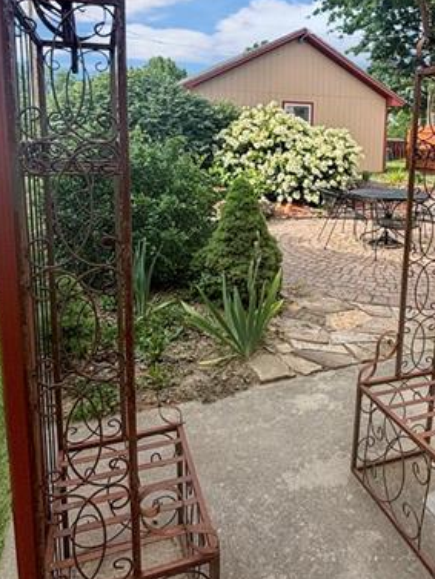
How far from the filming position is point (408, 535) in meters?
1.98

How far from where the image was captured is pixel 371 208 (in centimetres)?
749

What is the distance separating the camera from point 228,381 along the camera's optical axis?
318 cm

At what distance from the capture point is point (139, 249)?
4.11 meters

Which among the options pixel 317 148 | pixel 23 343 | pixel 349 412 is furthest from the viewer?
pixel 317 148

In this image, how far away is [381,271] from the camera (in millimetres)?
5298

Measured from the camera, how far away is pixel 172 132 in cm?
860

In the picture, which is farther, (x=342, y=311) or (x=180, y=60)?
(x=180, y=60)

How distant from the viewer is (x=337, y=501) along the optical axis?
7.19ft

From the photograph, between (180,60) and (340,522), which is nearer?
(340,522)

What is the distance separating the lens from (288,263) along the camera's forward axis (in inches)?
221

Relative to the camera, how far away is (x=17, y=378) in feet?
4.60

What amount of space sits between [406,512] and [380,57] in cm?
1507

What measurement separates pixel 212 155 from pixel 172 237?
4882 mm

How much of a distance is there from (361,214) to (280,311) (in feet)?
12.6

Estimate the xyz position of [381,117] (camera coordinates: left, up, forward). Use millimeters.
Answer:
(-4365, 4564, 12457)

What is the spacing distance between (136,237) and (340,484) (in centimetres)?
271

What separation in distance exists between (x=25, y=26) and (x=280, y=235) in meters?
5.88

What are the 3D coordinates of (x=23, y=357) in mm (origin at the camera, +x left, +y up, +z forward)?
(466, -150, 1352)

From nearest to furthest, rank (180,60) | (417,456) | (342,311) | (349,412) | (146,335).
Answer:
(417,456) → (349,412) → (146,335) → (342,311) → (180,60)

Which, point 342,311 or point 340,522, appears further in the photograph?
point 342,311

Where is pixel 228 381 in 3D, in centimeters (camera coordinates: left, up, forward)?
(-8, -52, 318)

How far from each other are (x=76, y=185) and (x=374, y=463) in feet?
8.50
